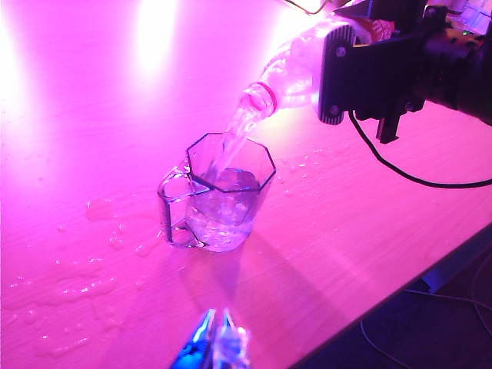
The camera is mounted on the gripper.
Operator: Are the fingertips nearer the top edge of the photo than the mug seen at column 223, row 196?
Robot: No
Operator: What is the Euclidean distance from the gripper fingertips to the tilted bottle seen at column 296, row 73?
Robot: About 24.8cm
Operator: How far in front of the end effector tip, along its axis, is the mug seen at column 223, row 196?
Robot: About 19.2cm
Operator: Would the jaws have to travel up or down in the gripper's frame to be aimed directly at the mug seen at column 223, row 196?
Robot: Down
